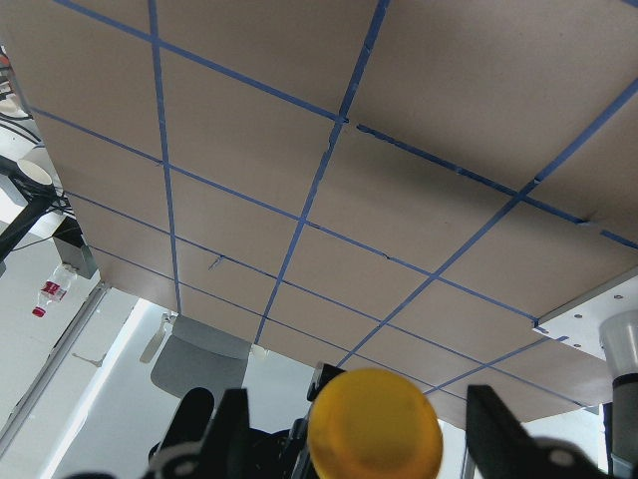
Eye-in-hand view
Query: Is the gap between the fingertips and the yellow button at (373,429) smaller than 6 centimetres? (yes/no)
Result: yes
